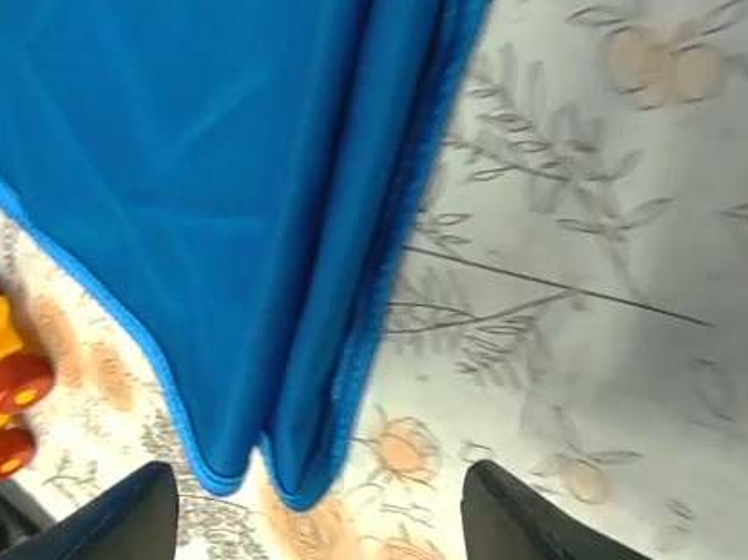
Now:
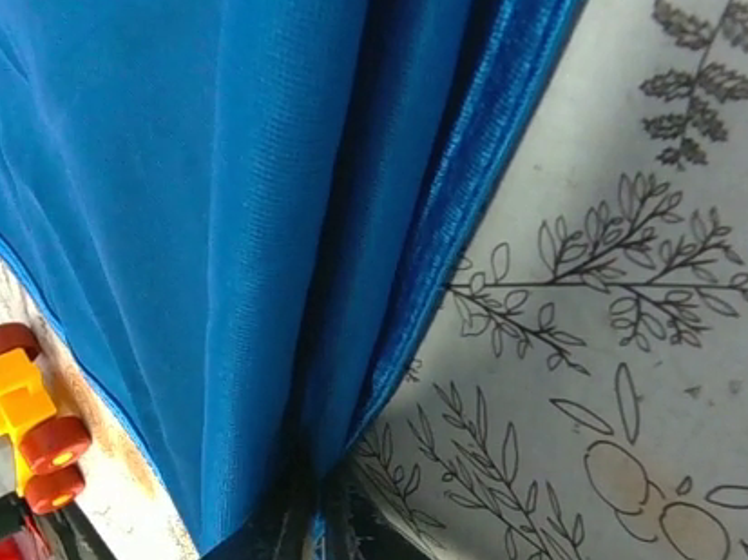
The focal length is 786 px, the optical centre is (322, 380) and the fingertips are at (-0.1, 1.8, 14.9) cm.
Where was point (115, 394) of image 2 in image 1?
[105, 266]
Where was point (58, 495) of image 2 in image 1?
[7, 459]
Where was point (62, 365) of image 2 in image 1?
[31, 295]
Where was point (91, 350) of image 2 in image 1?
[83, 224]
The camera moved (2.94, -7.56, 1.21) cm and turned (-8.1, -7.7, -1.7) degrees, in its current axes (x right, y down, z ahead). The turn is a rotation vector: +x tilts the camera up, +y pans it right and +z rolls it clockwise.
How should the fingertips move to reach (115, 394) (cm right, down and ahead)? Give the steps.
Same point in image 1: (105, 266)
Lens distortion: small
With the camera's turn undone = (105, 266) rotated by (8.1, 7.7, 1.7) degrees = (216, 149)
Shift in y = 149 - 394 = -245 px
Pixels from centre = 149 - 380 = -231 px
Depth = (focal length * move down - pixels from centre * move ahead) / shift = (786 * (-7.56) - (-231) * 1.21) / (-245) = (-5942.16 - (-279.51)) / (-245) = -5662.65 / (-245) = 23.1 cm
Right of the camera = (x - centre x) * depth / focal length = (115 - 322) * 23.1 / 786 = -6.1 cm
Down from the camera = (y - centre y) * depth / focal length = (394 - 380) * 23.1 / 786 = 0.4 cm
From the fingertips = (right, down, depth) - fingertips = (-6.1, 0.4, 23.1) - (-0.1, 1.8, 14.9) = (-6.0, -1.4, 8.2) cm
Would the fingertips close on that exact spot? no
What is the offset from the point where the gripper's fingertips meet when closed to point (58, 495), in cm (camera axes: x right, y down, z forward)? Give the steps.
Same point in image 1: (7, 459)
Lens distortion: small
With the camera's turn undone = (7, 459) rotated by (8.1, 7.7, 1.7) degrees = (124, 339)
Shift in y = 339 - 495 = -156 px
Pixels from centre = 339 - 380 = -41 px
Depth = (focal length * move down - pixels from centre * move ahead) / shift = (786 * (-7.56) - (-41) * 1.21) / (-156) = (-5942.16 - (-49.61)) / (-156) = -5892.55 / (-156) = 37.8 cm
Right of the camera = (x - centre x) * depth / focal length = (58 - 322) * 37.8 / 786 = -12.7 cm
Down from the camera = (y - centre y) * depth / focal length = (495 - 380) * 37.8 / 786 = 5.5 cm
From the fingertips = (right, down, depth) - fingertips = (-12.7, 5.5, 37.8) - (-0.1, 1.8, 14.9) = (-12.6, 3.7, 22.9) cm
Would the fingertips close on that exact spot? no
